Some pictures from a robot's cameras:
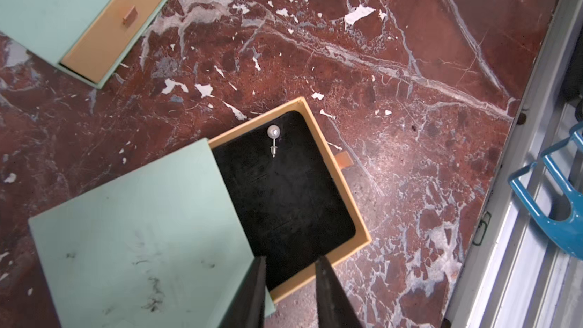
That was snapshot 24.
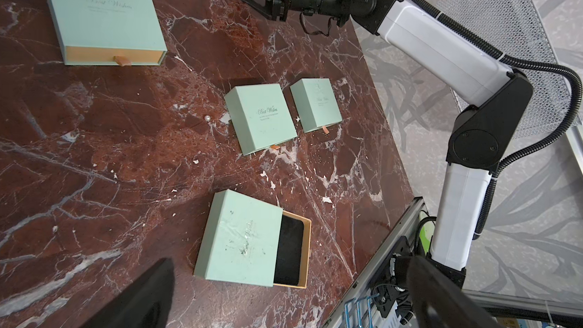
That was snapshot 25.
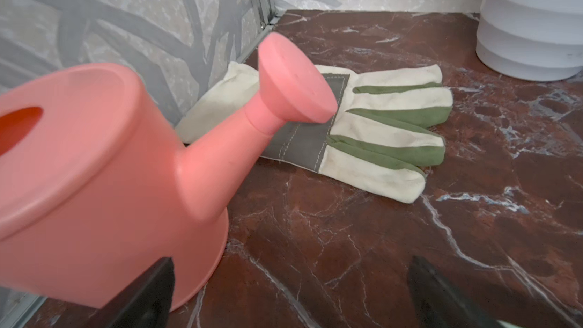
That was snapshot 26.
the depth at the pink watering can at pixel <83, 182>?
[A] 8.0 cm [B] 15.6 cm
A
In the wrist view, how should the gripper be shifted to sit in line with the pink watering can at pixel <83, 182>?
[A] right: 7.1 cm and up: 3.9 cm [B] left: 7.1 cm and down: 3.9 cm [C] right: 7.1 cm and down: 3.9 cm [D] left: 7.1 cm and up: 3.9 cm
D
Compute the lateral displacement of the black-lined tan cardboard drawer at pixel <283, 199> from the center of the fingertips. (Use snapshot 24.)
Left: 0.4 cm
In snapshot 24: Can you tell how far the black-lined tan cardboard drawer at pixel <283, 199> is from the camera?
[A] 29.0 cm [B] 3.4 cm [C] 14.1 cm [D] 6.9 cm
C
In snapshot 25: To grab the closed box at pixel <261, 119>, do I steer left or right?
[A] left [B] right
A
